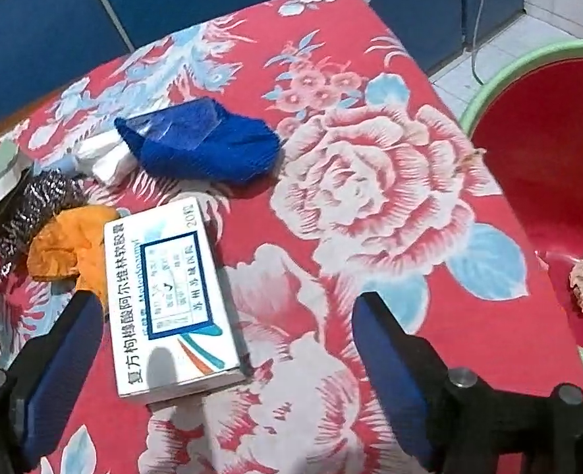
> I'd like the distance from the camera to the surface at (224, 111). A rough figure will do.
around 9 inches
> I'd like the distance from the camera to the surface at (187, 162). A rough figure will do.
around 8 inches
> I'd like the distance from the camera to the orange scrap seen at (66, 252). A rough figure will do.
around 8 inches
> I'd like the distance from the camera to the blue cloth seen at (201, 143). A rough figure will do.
around 8 inches
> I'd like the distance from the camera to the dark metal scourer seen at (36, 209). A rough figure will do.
around 8 inches
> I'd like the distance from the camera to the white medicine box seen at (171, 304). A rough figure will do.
around 6 inches
